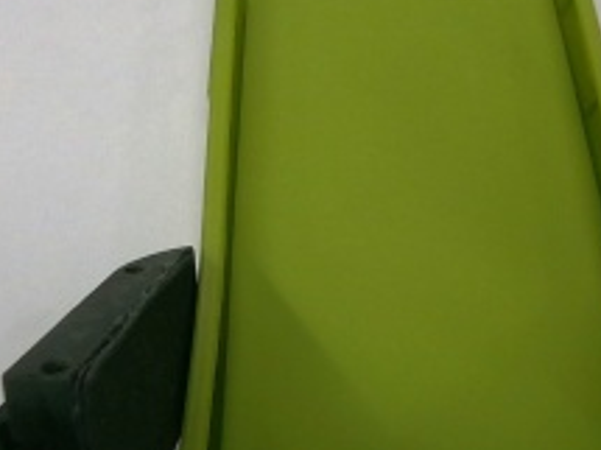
<question>Find the distance between the surface at 582,417 and the camera.
[a] 29 cm
[b] 8 cm
[c] 54 cm
[d] 15 cm</question>
<answer>[b] 8 cm</answer>
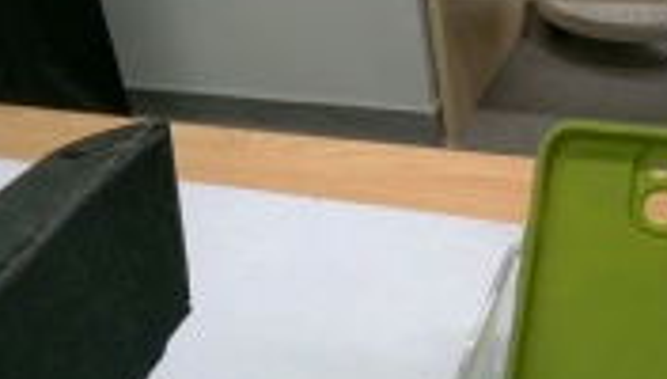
<question>Find the distance between the surface at 54,369 and the camera.
[a] 11 cm
[b] 8 cm</question>
<answer>[b] 8 cm</answer>
